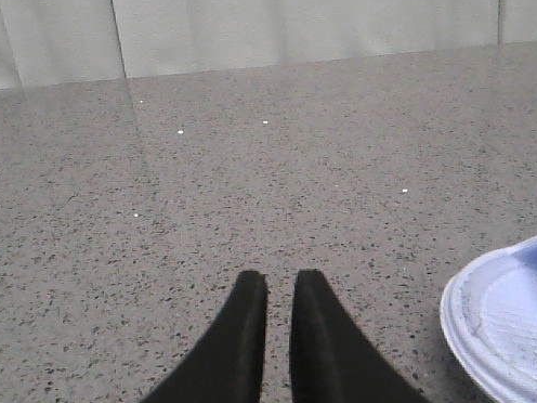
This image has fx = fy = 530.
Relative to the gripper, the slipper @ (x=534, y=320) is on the right.
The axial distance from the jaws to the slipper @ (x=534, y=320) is 6.0 cm.
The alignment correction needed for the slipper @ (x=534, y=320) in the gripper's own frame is 9.1 cm to the right and 4.9 cm down.
